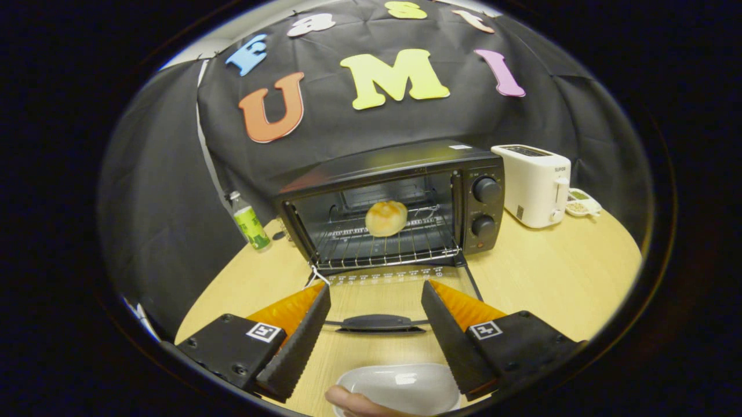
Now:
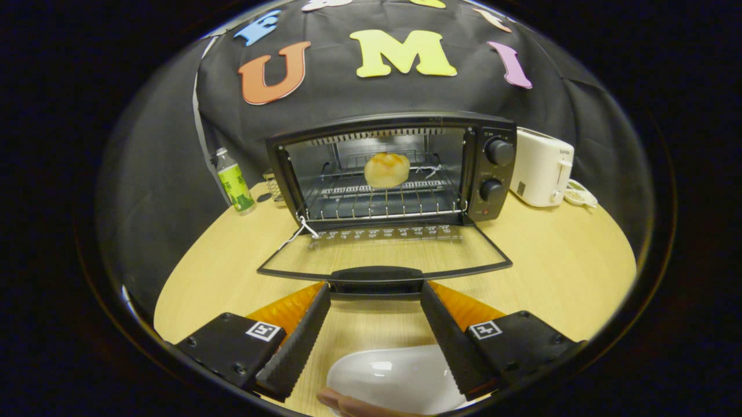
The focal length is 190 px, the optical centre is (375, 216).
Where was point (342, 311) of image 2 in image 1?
[350, 340]
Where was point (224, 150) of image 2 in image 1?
[237, 194]
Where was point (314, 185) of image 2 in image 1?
[324, 229]
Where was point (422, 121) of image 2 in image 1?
[409, 173]
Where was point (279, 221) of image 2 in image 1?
[294, 259]
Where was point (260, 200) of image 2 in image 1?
[275, 238]
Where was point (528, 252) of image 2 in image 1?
[524, 277]
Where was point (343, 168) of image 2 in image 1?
[349, 207]
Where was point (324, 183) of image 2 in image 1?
[333, 226]
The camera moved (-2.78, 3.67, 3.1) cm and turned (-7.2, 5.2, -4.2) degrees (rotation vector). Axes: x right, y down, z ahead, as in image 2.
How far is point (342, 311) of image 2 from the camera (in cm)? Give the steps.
Match in image 1: (350, 340)
Lens distortion: too large to triangulate
Estimated depth ≈ 19.2 cm
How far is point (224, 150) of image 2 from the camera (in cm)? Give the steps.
Match in image 1: (237, 194)
Lens distortion: too large to triangulate
Estimated depth ≈ 32.2 cm
